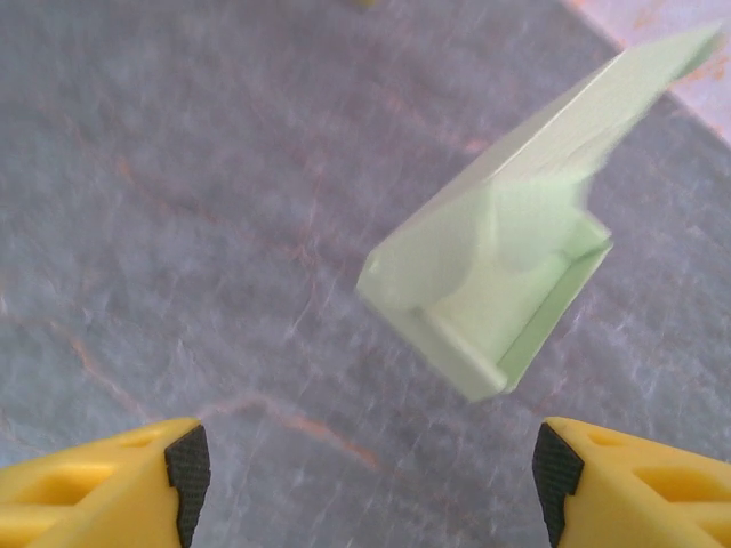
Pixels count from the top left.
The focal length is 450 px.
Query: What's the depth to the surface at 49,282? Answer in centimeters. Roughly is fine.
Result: 24 centimetres
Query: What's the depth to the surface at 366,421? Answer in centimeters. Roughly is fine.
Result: 25 centimetres
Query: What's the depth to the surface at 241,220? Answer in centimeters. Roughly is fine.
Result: 29 centimetres
